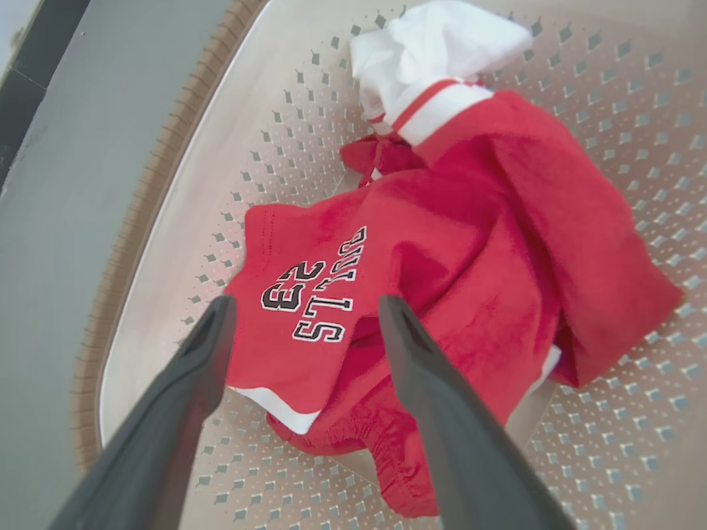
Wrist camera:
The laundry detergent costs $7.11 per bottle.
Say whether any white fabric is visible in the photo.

Yes, there is.

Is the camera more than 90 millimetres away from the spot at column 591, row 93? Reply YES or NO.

YES

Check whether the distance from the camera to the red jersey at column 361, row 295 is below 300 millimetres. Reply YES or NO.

YES

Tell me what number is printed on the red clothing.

23

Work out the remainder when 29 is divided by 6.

5

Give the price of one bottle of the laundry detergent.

One bottle of the laundry detergent costs $7.11.

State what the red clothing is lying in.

The red clothing is lying in a pale container with small holes.

